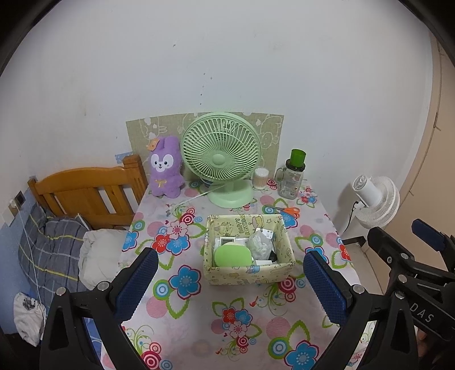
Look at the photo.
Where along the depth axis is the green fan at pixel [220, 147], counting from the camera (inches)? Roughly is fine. roughly 16 in
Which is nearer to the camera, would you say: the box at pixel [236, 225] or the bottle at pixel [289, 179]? the box
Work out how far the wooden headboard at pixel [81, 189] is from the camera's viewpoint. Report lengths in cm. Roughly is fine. roughly 66 cm
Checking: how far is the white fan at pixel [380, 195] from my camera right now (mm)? roughly 622 mm
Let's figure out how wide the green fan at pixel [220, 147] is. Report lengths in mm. roughly 213 mm
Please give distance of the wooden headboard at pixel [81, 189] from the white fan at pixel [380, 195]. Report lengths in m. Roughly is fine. roughly 1.50 m
